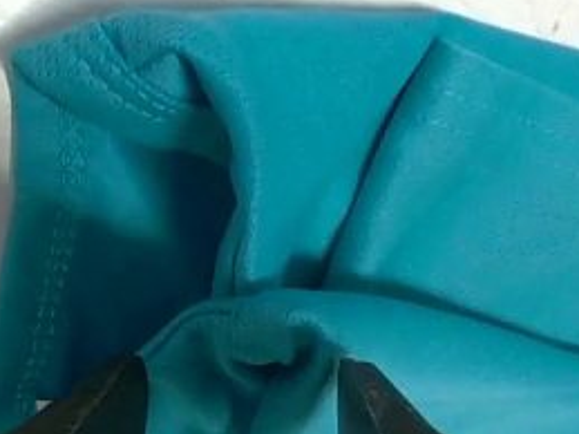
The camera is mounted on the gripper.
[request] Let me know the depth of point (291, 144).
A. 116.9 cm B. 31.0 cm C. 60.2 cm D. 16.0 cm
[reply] D. 16.0 cm
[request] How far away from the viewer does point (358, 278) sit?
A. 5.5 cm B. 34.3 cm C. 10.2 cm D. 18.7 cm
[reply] D. 18.7 cm
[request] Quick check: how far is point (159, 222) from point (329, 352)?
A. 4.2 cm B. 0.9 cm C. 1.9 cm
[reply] A. 4.2 cm
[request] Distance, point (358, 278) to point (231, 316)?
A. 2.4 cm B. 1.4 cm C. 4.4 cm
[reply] C. 4.4 cm
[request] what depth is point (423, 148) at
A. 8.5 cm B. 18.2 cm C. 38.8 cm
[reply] B. 18.2 cm
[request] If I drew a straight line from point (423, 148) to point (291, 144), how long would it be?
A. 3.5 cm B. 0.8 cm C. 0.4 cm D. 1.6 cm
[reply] A. 3.5 cm
